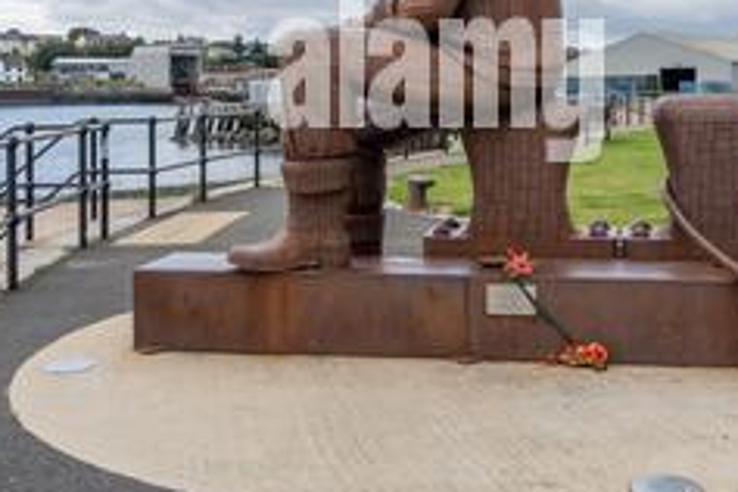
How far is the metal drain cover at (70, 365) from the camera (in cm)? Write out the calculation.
Opposite edges: (45, 370), (95, 361)
Actual size ≈ 23.2 cm
Apparent size = sqrt((95 - 45)^2 + (370 - 361)^2) = 51 px
Focal length ≈ 1120 px
Depth = focal length * actual size / apparent size = 1120 * 23.2 / 51 = 509.5 cm
